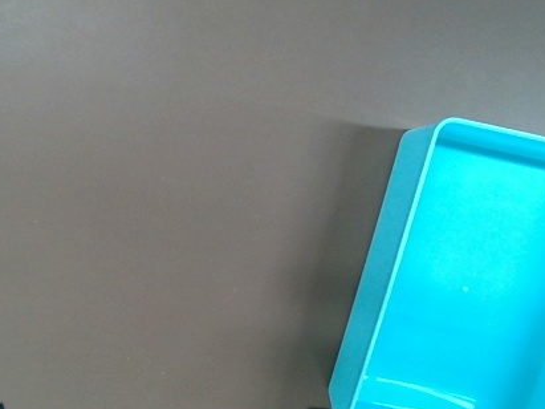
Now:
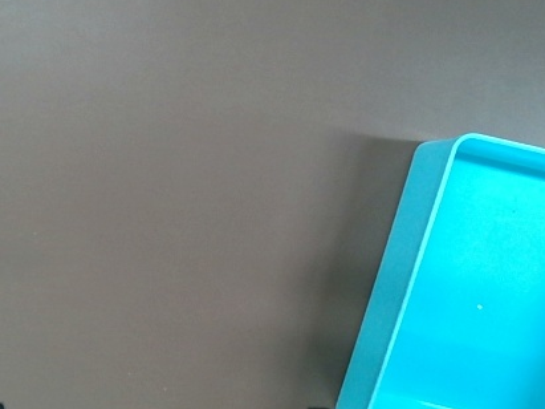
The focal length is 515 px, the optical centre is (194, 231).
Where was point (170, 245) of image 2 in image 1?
[165, 232]
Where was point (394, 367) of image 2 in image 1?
[384, 349]
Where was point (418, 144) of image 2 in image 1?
[403, 132]
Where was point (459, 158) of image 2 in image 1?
[441, 144]
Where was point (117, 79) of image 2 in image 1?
[113, 71]
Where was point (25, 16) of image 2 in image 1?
[24, 12]
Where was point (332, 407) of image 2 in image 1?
[324, 388]
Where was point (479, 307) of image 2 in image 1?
[465, 289]
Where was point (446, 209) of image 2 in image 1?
[431, 194]
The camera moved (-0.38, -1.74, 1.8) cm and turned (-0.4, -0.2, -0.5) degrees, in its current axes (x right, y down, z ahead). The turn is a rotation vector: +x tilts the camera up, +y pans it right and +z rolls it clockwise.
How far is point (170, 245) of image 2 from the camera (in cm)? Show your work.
Same point in image 1: (165, 232)
Lens distortion: small
Without the rotation = (165, 232) rotated by (0.4, 0.2, 0.5) degrees = (167, 228)
Shift in y = 228 - 245 = -17 px
Pixels from centre = 228 - 231 = -3 px
Depth = (focal length × move down - pixels from centre × move ahead) / shift = (515 × (-1.74) - (-3) × 1.8) / (-17) = (-896.1 - (-5.4)) / (-17) = -890.7 / (-17) = 52.4 cm
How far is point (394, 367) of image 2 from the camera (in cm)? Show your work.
Same point in image 1: (384, 349)
Lens distortion: small
Without the rotation = (384, 349) rotated by (0.4, 0.2, 0.5) degrees = (385, 347)
Shift in y = 347 - 367 = -20 px
Pixels from centre = 347 - 231 = 116 px
Depth = (focal length × move down - pixels from centre × move ahead) / shift = (515 × (-1.74) - 116 × 1.8) / (-20) = (-896.1 - 208.8) / (-20) = -1104.9 / (-20) = 55.2 cm
